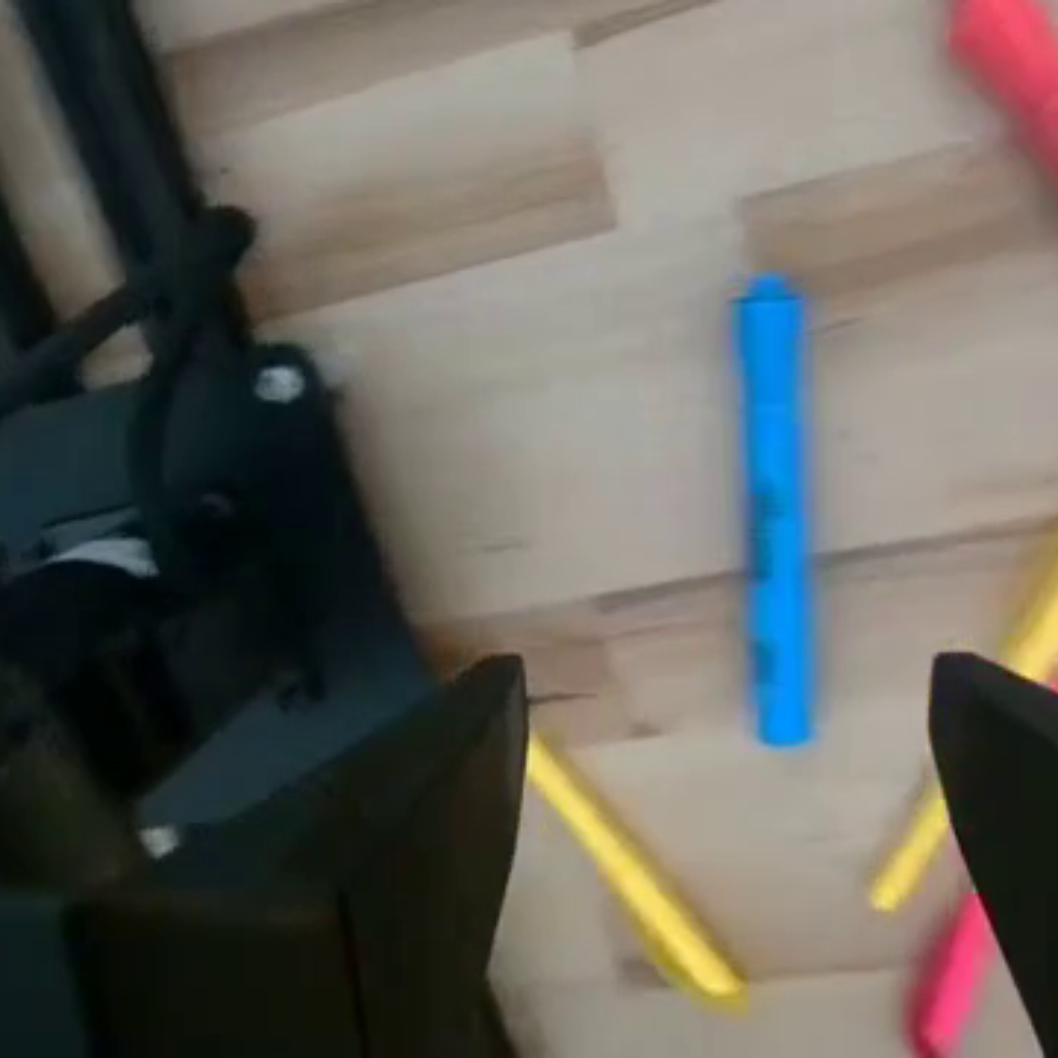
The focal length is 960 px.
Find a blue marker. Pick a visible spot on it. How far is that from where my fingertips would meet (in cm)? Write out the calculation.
Where the fingertips would meet: pixel (740, 705), depth ≈ 11.0 cm
Blue marker: pixel (771, 318), depth ≈ 21.9 cm
Forward = object depth - fingertip depth = 21.9 - 11.0 = 10.9 cm
Right of the fingertips ≈ 1.7 cm
Down from the fingertips ≈ -7.0 cm
Straight-line distance = √(forward² + right² + down²) = √(10.9² + 1.7² + (-7.0)²) = 13.1 cm
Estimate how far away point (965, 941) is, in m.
0.276
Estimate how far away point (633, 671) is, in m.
0.270
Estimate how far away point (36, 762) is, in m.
0.164
